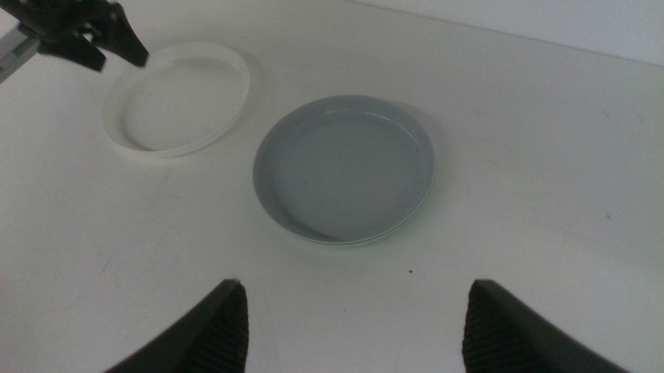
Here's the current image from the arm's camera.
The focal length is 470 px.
Please say whether the grey bowl at [344, 169] is too wide for gripper fingers that open to 83 mm. Write 1 for yes and 0 for no.
=> 1
Holding the camera still, in which sideways direction must the white bowl at [178, 98] be moved to be centred in the image?
=> right
Picture-wise, does getting the grey bowl at [344, 169] to the white bowl at [178, 98] require moving it down or up?
=> up
Which horizontal direction in the frame leads the white bowl at [178, 98] to the grey bowl at [344, 169]?
=> right
